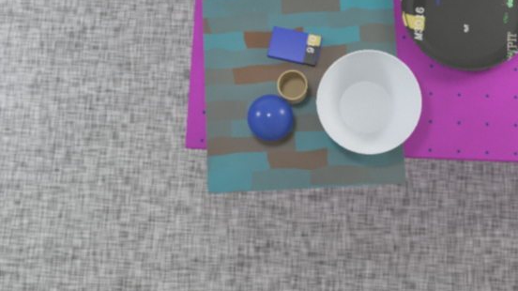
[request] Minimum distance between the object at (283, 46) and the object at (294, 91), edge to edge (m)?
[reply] 0.02
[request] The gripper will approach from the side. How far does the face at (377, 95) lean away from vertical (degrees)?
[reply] 90
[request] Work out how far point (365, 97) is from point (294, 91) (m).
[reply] 0.11
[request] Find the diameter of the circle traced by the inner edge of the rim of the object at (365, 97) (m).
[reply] 0.14
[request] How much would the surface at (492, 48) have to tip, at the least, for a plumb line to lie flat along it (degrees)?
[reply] 88
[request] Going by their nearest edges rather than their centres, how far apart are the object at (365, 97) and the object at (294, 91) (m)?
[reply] 0.02
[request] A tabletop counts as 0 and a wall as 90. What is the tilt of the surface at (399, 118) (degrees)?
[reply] 58
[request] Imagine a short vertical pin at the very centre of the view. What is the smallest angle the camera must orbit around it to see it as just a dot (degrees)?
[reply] 6
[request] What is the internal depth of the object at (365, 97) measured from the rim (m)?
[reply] 0.06
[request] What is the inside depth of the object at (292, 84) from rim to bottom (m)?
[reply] 0.05
